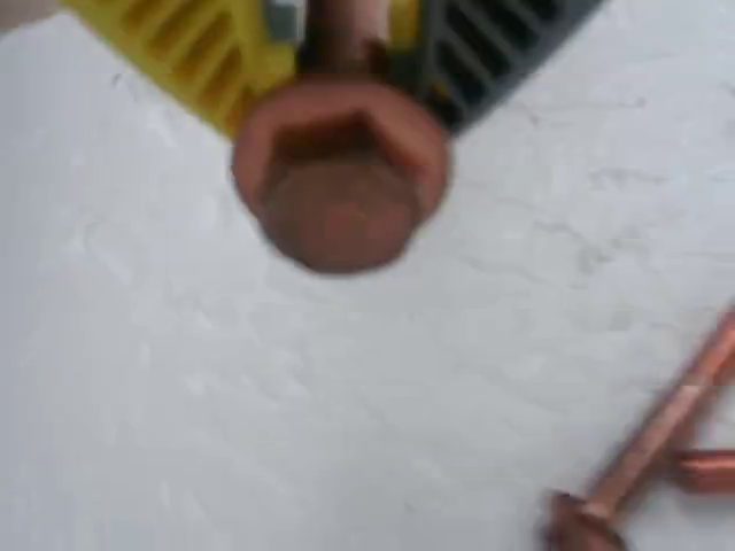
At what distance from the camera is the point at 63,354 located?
10.22 inches

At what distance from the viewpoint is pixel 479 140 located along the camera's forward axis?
0.748 feet

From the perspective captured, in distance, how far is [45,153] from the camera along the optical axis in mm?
239

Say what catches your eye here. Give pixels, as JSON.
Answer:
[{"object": "copper bolt", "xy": [339, 185]}]

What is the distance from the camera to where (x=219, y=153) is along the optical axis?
233 millimetres

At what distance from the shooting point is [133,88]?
228 mm

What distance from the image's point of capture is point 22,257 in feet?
0.815

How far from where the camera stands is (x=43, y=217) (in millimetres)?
245

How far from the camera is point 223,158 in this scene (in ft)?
0.766

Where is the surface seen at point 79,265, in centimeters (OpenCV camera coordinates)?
(-13.0, -0.1, 24.8)
